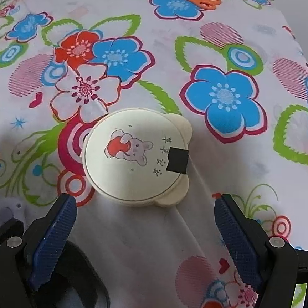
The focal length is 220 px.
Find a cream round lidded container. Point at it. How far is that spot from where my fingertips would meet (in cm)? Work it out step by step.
Where the fingertips would meet: pixel (146, 200), depth ≈ 12.9 cm
Cream round lidded container: pixel (136, 161), depth ≈ 14.5 cm
Ahead = object depth − fingertip depth = 14.5 − 12.9 = 1.6 cm
Right of the fingertips ≈ -0.7 cm
Down from the fingertips ≈ -2.2 cm
Total distance = √(ahead² + right² + down²) = √(1.6² + (-0.7)² + (-2.2)²) = 2.8 cm
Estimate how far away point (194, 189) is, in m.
0.14
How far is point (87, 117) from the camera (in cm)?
17.5
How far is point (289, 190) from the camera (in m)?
0.14
